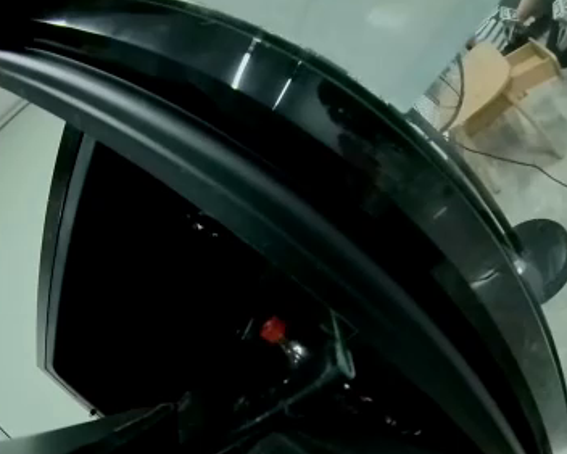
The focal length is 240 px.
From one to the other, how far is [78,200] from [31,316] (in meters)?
1.06

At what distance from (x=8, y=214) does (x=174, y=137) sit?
55.90 inches

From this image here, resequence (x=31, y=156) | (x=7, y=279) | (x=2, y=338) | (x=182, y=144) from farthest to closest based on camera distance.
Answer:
(x=31, y=156)
(x=7, y=279)
(x=2, y=338)
(x=182, y=144)

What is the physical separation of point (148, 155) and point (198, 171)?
0.050 ft

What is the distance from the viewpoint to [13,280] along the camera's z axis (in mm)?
616

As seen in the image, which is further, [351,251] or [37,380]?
[37,380]

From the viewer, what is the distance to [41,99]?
0.05 metres

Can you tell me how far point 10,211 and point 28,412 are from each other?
0.97 meters

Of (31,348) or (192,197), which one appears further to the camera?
(31,348)

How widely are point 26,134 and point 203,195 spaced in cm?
174.1

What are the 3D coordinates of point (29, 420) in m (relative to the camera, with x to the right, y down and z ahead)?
(-0.970, 0.750, 0.413)

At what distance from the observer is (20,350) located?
1.702 ft

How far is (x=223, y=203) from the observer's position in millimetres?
57

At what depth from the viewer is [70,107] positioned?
0.176 feet

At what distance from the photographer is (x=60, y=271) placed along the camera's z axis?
0.14 m

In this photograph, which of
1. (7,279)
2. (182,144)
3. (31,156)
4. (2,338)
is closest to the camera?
(182,144)

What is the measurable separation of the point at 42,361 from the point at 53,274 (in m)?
0.17

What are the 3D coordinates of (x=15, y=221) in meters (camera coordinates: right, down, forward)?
(-1.224, -0.107, 0.715)

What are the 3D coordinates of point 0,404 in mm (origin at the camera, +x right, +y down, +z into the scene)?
(-1122, 694, 372)

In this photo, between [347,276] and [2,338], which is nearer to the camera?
[347,276]

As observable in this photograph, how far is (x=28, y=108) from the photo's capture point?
3.213 feet

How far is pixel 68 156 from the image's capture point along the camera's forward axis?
0.12 metres

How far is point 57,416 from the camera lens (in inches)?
18.98
